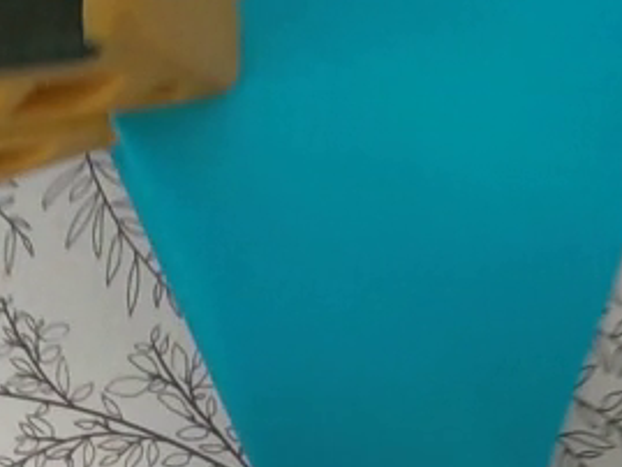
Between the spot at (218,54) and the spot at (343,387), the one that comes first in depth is the spot at (218,54).
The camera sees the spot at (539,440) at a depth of 128 millimetres.
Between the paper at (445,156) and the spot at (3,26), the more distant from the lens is the paper at (445,156).
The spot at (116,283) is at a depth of 147 millimetres.
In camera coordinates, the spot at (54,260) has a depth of 150 millimetres.
